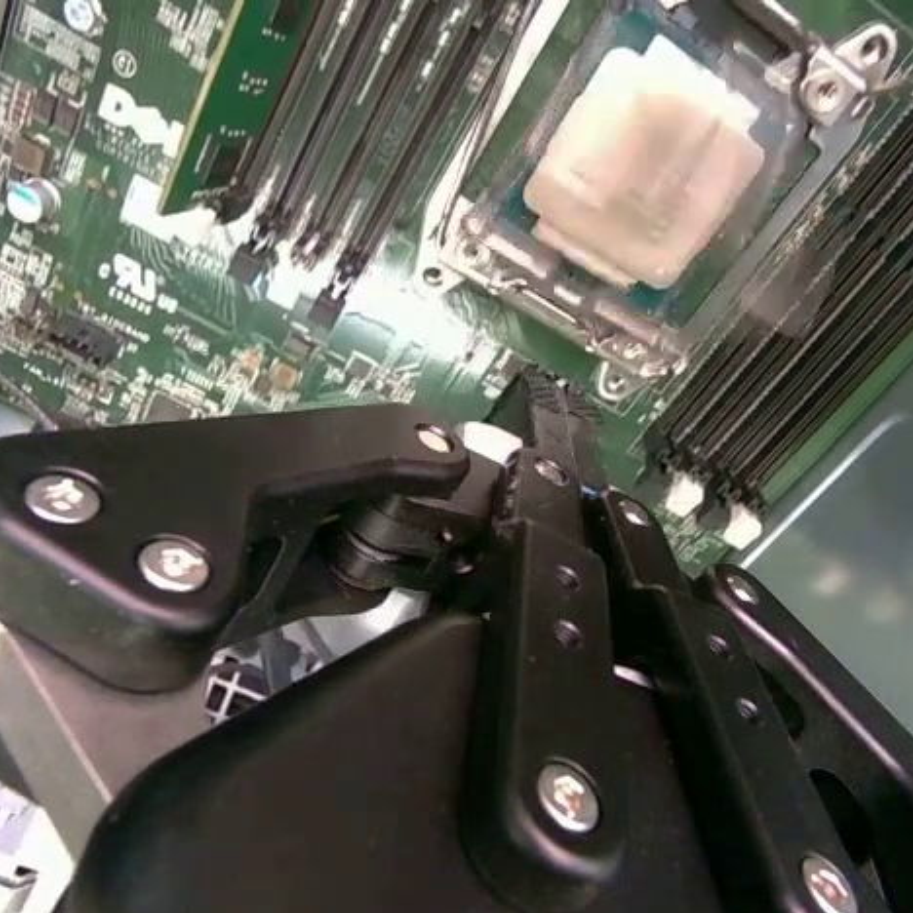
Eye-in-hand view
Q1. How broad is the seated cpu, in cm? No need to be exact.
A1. 4 cm.

